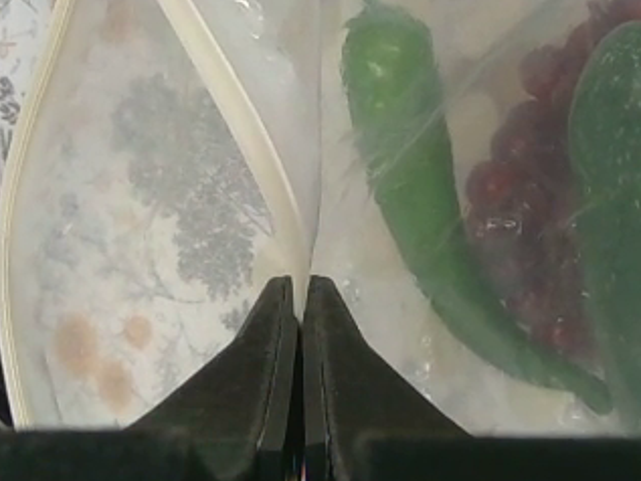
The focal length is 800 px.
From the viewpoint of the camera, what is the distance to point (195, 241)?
0.449m

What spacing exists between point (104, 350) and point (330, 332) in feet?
1.303

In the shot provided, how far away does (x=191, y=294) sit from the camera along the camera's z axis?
452 millimetres

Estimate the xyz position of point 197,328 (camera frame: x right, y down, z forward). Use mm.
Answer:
(-69, 49, 449)

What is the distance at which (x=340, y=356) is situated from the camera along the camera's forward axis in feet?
0.340

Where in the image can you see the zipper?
(168, 3)

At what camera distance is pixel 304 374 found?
0.329 ft

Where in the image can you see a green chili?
(401,144)

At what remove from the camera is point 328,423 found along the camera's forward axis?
0.272ft

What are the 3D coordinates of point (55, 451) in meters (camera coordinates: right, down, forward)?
(-0.011, 0.009, 0.034)

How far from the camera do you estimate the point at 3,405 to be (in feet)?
1.748

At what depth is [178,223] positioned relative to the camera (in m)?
0.454

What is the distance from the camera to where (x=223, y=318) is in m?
0.441
